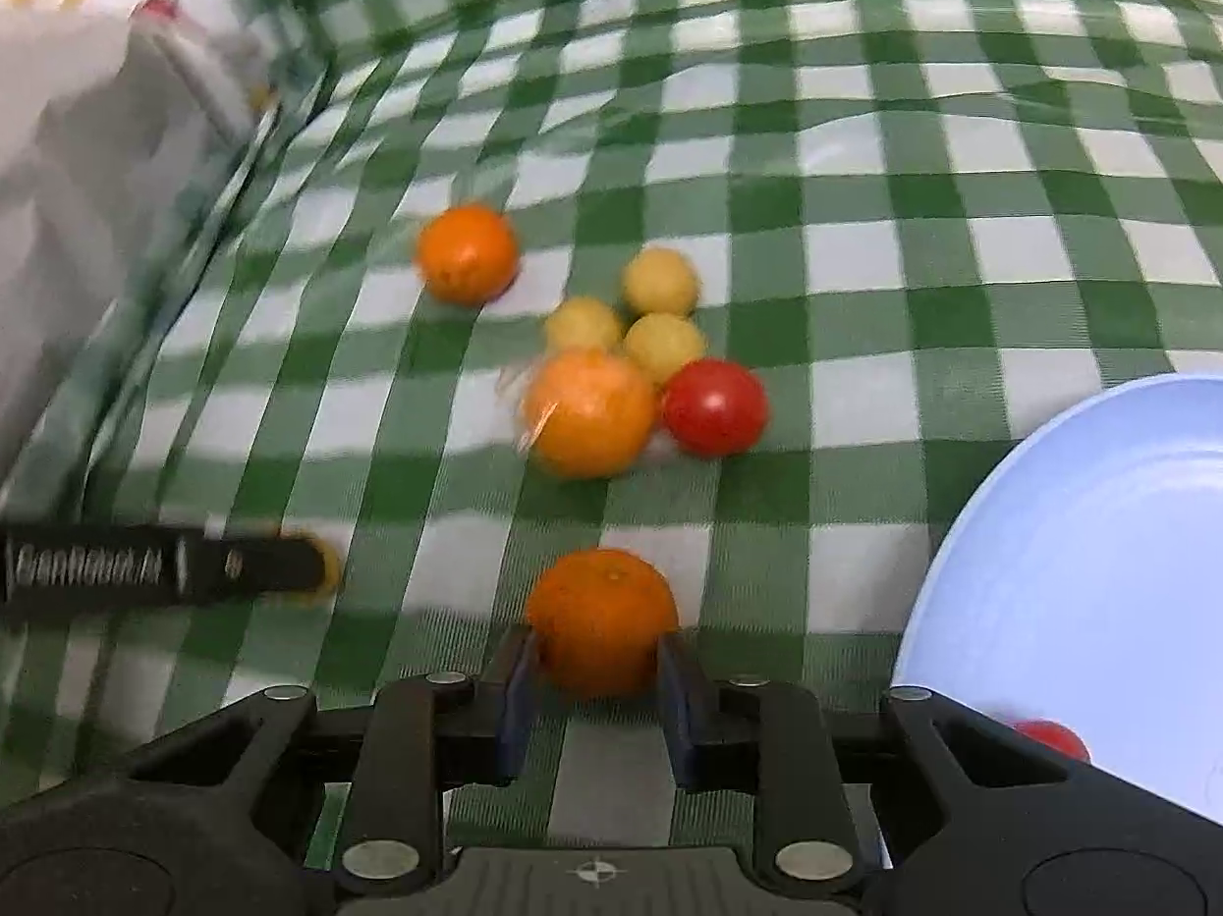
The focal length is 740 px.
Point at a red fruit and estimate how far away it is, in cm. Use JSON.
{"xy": [716, 404], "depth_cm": 20.8}
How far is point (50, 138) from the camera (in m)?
0.276
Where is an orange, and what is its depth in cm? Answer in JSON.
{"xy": [602, 607], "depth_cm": 13.8}
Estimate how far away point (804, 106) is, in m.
0.285
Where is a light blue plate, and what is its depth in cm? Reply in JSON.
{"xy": [1170, 576], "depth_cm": 15.2}
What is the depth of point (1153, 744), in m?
0.134
